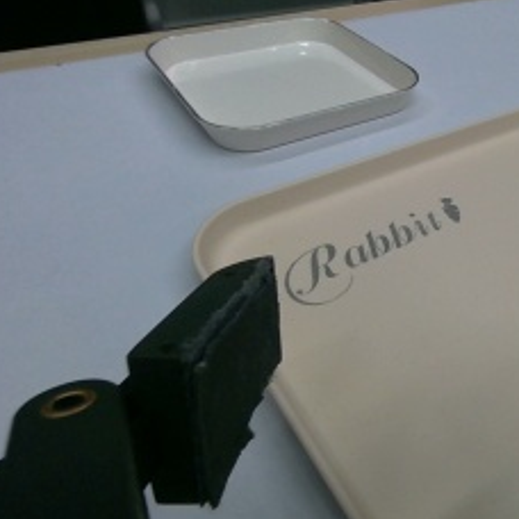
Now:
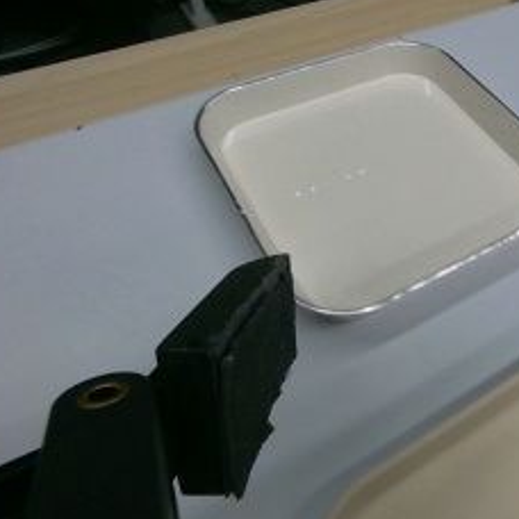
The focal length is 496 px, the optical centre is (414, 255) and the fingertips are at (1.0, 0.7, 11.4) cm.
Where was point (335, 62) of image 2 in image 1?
[254, 27]
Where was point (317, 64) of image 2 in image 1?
[239, 27]
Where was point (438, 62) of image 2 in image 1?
[329, 29]
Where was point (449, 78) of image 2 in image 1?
[337, 37]
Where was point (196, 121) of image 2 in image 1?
[147, 49]
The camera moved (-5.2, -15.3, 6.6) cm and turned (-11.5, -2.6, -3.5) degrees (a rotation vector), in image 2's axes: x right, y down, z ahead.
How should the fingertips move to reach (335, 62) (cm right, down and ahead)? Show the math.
In image 1: (254, 27)
Lens distortion: small
With the camera's turn undone = (254, 27) rotated by (11.5, 2.6, 3.5) degrees = (279, -114)
Shift in y = -114 - 62 = -176 px
Pixels from centre = -114 - 255 = -369 px
Depth = (focal length · move down - pixels from centre · move ahead) / shift = (496 · (-15.3) - (-369) · 6.6) / (-176) = (-7588.8 - (-2435.4)) / (-176) = -5153.4 / (-176) = 29.3 cm
Right of the camera = (x - centre x) · depth / focal length = (335 - 414) · 29.3 / 496 = -4.7 cm
Down from the camera = (y - centre y) · depth / focal length = (62 - 255) · 29.3 / 496 = -11.4 cm
Offset = (right, down, depth) - fingertips = (-4.7, -11.4, 29.3) - (1.0, 0.7, 11.4) = (-5.7, -12.1, 17.9) cm
Between the fingers? no
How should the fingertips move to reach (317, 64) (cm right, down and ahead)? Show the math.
In image 1: (239, 27)
Lens distortion: small
With the camera's turn undone = (239, 27) rotated by (11.5, 2.6, 3.5) degrees = (263, -114)
Shift in y = -114 - 64 = -178 px
Pixels from centre = -114 - 255 = -369 px
Depth = (focal length · move down - pixels from centre · move ahead) / shift = (496 · (-15.3) - (-369) · 6.6) / (-178) = (-7588.8 - (-2435.4)) / (-178) = -5153.4 / (-178) = 29.0 cm
Right of the camera = (x - centre x) · depth / focal length = (317 - 414) · 29.0 / 496 = -5.7 cm
Down from the camera = (y - centre y) · depth / focal length = (64 - 255) · 29.0 / 496 = -11.2 cm
Offset = (right, down, depth) - fingertips = (-5.7, -11.2, 29.0) - (1.0, 0.7, 11.4) = (-6.7, -11.9, 17.6) cm
Between the fingers? no
